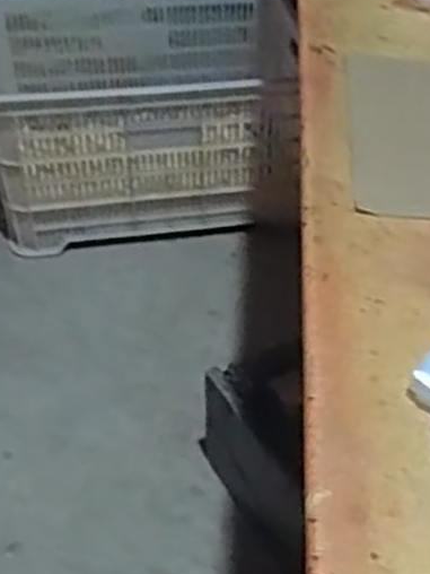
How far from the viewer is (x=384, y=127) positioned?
2.035 feet

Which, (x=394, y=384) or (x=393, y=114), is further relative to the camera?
(x=393, y=114)

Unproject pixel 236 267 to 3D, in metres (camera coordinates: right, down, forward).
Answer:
(0.042, -0.036, 1.681)

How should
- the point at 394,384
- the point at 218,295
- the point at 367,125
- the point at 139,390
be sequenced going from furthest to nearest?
1. the point at 218,295
2. the point at 139,390
3. the point at 367,125
4. the point at 394,384

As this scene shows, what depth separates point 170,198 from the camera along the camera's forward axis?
1.658 meters

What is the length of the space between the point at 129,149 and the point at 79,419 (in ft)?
1.661

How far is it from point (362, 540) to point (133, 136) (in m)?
1.320

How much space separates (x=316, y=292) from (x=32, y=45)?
1445 millimetres

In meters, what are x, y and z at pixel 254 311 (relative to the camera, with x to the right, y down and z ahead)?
(0.085, 0.053, 1.846)

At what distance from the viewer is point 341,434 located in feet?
1.254

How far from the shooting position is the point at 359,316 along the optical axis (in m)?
0.445

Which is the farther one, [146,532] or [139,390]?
[139,390]

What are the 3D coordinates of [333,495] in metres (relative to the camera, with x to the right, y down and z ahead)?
(0.050, 0.088, 0.352)

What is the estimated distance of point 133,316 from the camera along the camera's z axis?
156.2 cm

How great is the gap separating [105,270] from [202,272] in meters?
0.181

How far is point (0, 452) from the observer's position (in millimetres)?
1301

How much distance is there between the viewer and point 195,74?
1804 millimetres

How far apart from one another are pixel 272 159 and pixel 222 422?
640mm

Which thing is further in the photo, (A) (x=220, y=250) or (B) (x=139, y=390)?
(A) (x=220, y=250)

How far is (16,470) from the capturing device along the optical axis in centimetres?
128.4

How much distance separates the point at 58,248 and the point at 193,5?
57.5 cm

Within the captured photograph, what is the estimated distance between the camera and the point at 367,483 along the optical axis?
359mm

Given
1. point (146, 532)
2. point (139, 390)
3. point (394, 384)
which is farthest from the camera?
point (139, 390)
